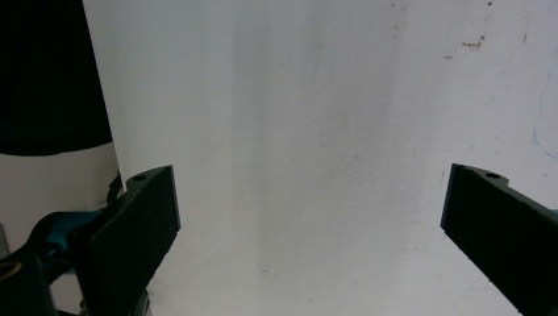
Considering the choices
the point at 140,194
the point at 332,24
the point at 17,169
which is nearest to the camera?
the point at 140,194

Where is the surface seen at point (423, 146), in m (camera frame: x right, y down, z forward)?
(0.107, -0.008, 0.210)

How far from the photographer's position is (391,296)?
0.844ft

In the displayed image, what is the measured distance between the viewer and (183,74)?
7.21 inches

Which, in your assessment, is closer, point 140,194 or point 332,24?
point 140,194

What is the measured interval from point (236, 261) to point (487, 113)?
221 millimetres

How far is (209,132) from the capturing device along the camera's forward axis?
7.75 inches

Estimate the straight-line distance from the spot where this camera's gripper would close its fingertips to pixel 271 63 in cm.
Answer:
9.9

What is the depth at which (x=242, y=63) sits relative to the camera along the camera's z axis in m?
0.183

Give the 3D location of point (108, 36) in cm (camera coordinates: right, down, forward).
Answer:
(-10.4, -7.4, 17.4)

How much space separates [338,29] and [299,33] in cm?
2.5

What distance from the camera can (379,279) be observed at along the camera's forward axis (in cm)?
25.0

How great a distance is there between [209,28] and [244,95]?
45 mm

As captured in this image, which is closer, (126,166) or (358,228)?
(126,166)

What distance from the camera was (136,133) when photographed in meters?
0.194

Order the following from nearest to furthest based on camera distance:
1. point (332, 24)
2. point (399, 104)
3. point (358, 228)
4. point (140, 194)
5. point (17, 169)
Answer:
1. point (140, 194)
2. point (332, 24)
3. point (399, 104)
4. point (358, 228)
5. point (17, 169)

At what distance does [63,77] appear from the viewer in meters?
0.240

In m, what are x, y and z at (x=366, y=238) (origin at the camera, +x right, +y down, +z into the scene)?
(0.072, 0.067, 0.235)

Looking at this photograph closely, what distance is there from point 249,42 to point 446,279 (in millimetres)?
259

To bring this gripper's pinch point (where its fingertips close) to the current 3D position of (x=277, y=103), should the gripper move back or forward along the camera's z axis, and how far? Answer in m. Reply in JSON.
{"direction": "forward", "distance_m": 0.081}

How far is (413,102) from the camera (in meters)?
0.198

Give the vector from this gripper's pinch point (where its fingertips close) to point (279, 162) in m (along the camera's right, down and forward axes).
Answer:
(-0.008, -0.003, 0.095)

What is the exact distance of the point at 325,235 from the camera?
0.758 feet

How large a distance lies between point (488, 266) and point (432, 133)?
0.146 m

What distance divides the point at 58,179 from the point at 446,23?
1102mm

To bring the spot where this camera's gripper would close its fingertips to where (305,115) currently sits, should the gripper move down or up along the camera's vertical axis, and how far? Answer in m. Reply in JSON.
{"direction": "up", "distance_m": 0.036}

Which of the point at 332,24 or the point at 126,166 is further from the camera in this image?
the point at 126,166
